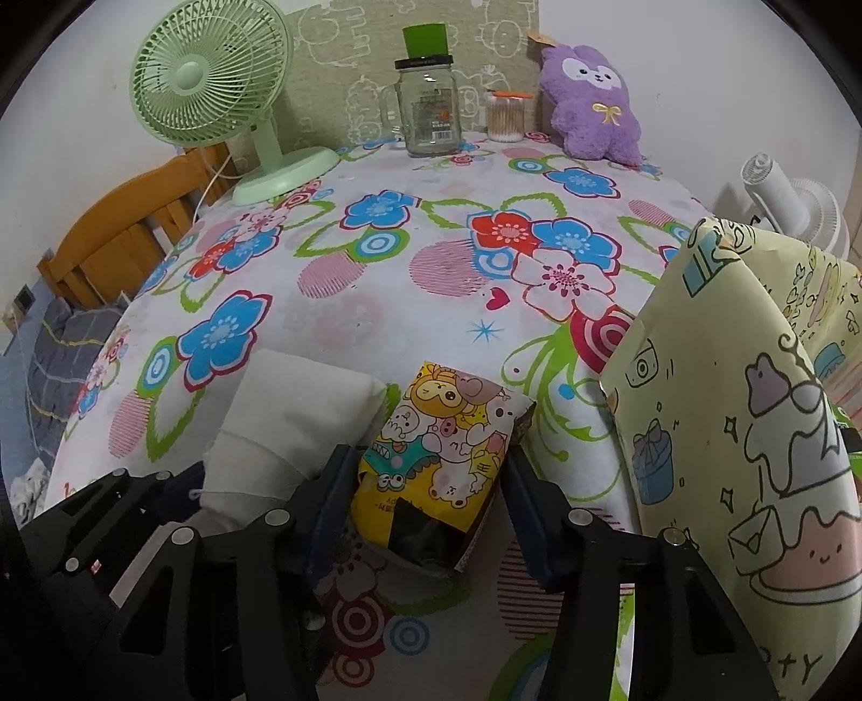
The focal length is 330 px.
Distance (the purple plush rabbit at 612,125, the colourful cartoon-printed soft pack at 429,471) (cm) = 46
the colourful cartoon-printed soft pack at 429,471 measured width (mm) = 45
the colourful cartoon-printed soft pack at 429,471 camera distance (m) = 0.11
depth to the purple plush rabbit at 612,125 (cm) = 29
